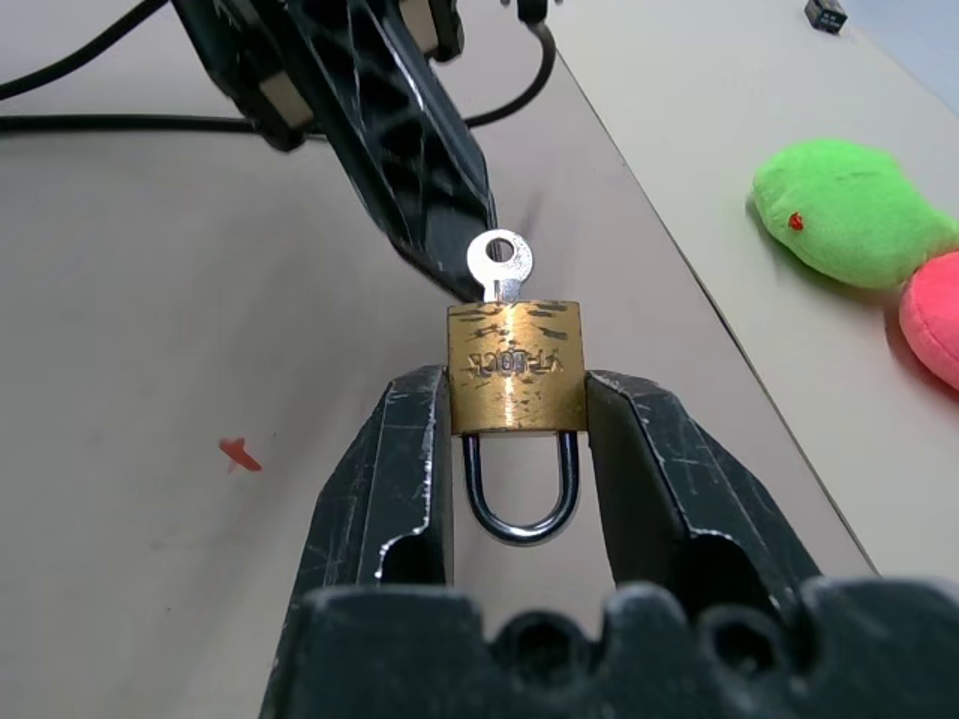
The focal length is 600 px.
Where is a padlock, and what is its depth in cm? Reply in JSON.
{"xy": [517, 370], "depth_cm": 10.1}
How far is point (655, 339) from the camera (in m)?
0.254
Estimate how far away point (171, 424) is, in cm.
18.9
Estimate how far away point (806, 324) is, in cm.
27.6
